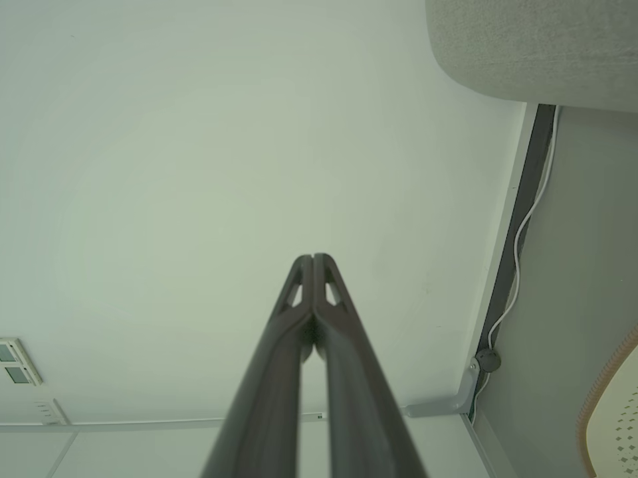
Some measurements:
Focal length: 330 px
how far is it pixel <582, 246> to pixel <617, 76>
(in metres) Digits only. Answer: 0.491
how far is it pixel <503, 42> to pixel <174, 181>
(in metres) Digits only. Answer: 0.533
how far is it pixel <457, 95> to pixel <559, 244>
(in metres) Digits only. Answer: 0.333
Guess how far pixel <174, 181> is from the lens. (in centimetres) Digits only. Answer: 59.4
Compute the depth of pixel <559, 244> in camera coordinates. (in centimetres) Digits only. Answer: 61.9
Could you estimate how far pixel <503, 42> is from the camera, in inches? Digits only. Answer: 10.3
